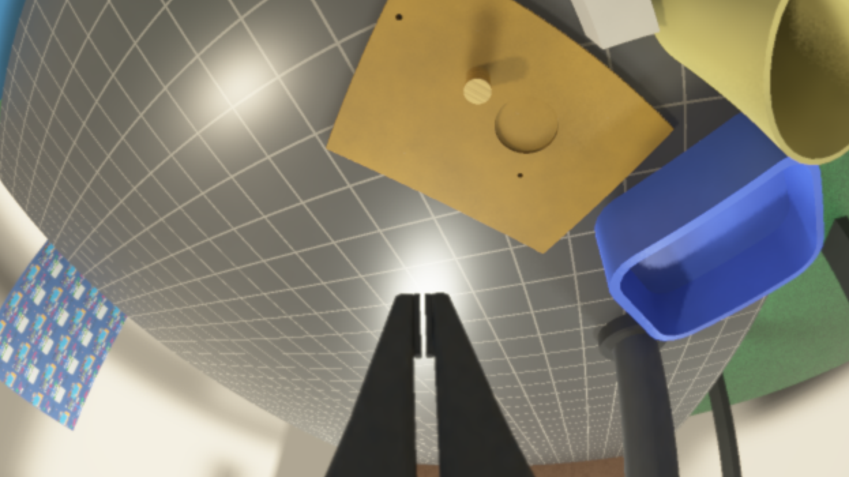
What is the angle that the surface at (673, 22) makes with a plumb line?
0 degrees.
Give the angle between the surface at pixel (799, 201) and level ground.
90 degrees.
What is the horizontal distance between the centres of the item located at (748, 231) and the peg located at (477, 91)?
0.225 metres.
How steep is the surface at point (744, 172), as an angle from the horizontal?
90 degrees.
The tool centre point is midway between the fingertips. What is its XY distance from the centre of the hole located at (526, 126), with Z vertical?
0.047 metres.
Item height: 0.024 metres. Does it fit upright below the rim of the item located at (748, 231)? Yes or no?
Yes.
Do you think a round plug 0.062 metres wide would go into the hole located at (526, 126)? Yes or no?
No.
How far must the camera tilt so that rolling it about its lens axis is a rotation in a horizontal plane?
46 degrees.
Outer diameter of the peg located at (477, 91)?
0.015 metres.
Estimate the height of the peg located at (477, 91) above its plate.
0.023 metres.
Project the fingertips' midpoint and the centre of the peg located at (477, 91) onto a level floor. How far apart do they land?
0.021 metres.
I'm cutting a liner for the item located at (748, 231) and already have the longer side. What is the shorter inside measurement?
0.134 metres.
